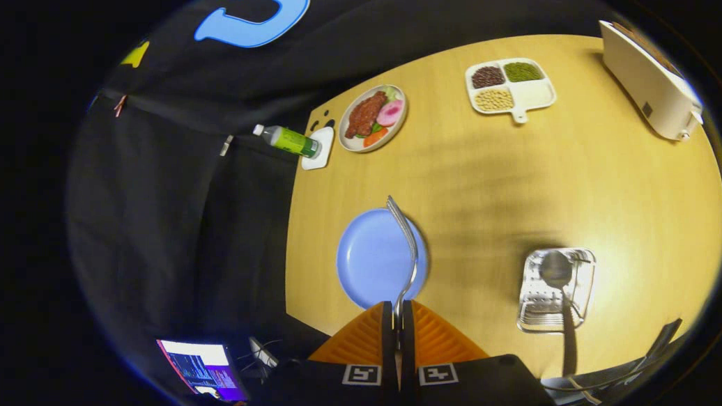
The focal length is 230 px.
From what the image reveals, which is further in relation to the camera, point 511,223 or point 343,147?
point 343,147

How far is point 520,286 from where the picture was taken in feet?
0.769

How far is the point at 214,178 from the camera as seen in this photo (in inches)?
34.50

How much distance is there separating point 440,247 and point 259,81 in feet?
2.666

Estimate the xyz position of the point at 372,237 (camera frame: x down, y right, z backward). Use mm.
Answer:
(75, 21, -433)

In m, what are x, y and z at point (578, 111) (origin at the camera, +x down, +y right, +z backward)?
(-0.181, 0.328, -0.205)

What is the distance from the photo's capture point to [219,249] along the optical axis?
89.6cm

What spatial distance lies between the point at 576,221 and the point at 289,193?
1.121 m

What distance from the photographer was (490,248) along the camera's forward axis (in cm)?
28.1

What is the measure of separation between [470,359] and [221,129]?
3.753 ft

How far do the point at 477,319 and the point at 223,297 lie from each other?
1.103 m

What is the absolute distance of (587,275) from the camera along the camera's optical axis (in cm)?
16.2

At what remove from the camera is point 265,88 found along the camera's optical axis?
26.68 inches

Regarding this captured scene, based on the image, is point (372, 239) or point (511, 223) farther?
point (372, 239)

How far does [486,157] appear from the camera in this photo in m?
0.319

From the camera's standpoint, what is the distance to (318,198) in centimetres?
62.0

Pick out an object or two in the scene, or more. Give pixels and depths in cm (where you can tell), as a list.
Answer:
- blue plate (373,261): 42.2 cm
- white appliance (649,83)
- table (603,184)
- green bottle (290,140): 60.0 cm
- wire cutlery holder (555,292)
- fork (414,256)
